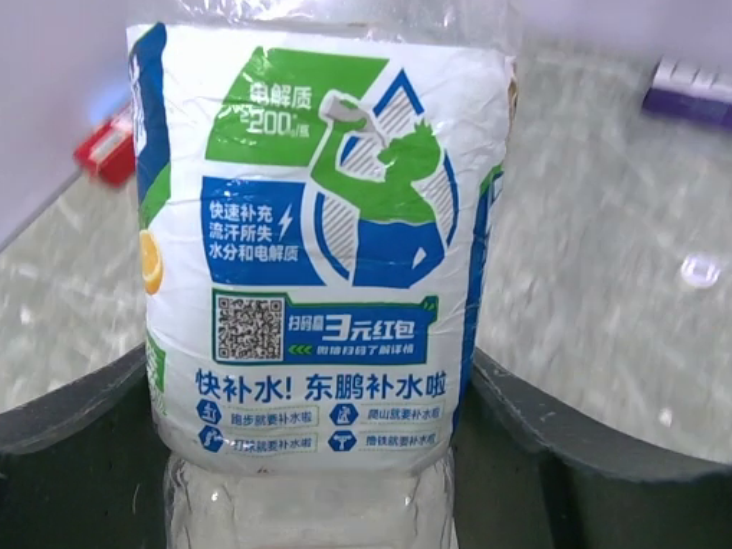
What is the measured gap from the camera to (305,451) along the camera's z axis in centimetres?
9.7

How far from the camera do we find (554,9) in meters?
0.716

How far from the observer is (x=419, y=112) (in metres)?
0.082

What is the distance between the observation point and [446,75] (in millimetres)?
82

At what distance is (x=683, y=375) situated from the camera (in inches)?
17.74

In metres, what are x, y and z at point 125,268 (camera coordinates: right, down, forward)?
(-0.241, -0.007, 0.553)

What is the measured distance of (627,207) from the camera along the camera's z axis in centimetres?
54.8

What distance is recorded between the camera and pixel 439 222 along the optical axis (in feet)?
0.290

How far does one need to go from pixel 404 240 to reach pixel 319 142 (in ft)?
0.065

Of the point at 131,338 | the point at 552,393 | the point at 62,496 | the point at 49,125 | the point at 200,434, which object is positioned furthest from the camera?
the point at 49,125

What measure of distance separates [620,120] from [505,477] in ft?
2.028

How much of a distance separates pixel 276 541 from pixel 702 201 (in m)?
0.564

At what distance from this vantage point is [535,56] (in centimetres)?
68.9

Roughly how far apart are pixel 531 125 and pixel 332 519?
58.5 centimetres

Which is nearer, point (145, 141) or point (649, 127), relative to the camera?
point (145, 141)

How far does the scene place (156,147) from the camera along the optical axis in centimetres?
8.1

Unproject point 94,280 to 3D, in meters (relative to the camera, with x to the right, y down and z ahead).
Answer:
(-0.270, 0.006, 0.546)

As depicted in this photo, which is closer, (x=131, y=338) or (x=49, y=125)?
(x=131, y=338)

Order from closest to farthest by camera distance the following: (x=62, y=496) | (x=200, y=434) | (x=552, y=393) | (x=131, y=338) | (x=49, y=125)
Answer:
(x=62, y=496)
(x=200, y=434)
(x=552, y=393)
(x=131, y=338)
(x=49, y=125)

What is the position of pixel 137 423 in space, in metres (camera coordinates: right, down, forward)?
(-0.041, 0.027, 0.099)

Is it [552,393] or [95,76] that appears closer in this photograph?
[552,393]

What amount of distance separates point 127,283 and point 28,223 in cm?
16.3

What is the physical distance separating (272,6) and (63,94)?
63.6 cm
